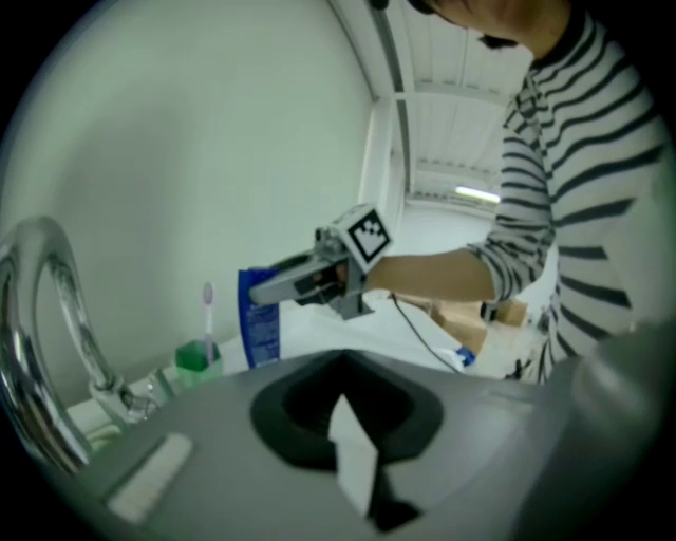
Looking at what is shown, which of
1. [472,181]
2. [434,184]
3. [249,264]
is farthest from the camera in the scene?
[434,184]

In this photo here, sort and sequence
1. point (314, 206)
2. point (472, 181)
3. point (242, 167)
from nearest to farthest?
point (242, 167) < point (314, 206) < point (472, 181)

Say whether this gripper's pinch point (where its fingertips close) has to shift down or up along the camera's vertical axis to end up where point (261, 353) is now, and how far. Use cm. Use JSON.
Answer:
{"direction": "down", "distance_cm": 5.5}

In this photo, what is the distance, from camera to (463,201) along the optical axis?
10.038 feet

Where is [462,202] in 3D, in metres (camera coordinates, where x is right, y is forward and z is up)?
(2.944, 3.073, 1.651)

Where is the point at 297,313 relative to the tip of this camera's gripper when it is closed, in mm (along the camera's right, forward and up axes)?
(-139, 379, -80)

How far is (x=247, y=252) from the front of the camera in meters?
0.434

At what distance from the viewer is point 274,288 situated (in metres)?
0.168

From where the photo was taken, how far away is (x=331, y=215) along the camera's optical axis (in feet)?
2.824

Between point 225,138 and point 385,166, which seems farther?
point 385,166

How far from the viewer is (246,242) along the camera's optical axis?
423 mm

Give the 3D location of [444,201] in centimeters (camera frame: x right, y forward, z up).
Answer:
(254.2, 325.5, 169.3)

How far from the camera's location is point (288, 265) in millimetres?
230

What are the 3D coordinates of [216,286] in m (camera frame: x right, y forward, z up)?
(-0.320, 0.356, -0.040)

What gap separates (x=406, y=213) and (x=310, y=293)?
14.260 feet

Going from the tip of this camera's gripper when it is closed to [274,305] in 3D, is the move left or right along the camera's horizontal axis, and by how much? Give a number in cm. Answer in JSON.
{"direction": "left", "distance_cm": 8.9}

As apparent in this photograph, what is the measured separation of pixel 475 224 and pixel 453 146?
2.454 metres

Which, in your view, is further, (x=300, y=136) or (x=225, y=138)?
(x=300, y=136)

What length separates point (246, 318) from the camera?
170 millimetres

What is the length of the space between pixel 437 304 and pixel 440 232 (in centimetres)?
260.2

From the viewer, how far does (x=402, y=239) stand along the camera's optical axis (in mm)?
3917

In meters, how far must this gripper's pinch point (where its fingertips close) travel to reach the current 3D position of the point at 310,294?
0.088

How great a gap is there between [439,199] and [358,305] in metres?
4.364

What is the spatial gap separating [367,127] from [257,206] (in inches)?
51.22

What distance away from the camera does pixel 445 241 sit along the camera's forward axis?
11.642 feet

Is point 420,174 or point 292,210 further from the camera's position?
point 420,174

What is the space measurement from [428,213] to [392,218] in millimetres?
2326
